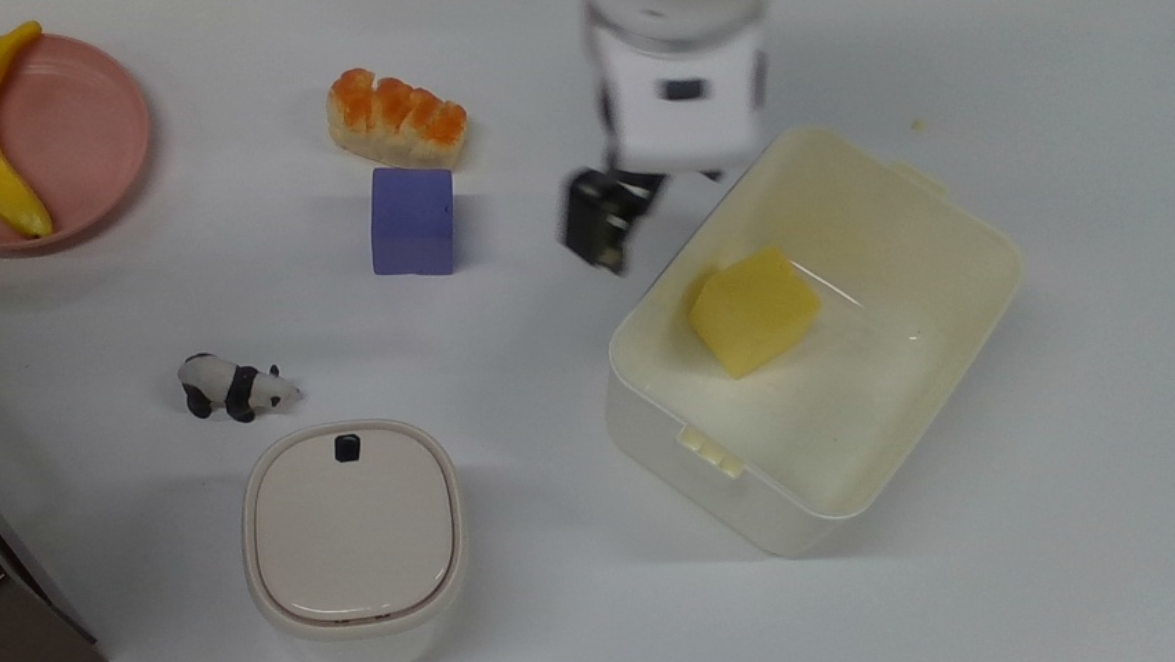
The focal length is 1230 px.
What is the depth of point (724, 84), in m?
0.56
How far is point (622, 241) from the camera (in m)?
0.72
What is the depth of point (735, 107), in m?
0.56
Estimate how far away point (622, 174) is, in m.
0.68
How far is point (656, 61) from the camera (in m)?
0.57
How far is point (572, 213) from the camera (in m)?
0.69
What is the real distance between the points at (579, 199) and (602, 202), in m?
0.02
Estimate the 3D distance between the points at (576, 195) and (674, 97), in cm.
11.7
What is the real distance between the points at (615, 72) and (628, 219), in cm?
14.4
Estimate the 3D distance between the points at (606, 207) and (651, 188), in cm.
3.8
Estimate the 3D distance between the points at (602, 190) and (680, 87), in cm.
10.9
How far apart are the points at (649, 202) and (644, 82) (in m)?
0.14
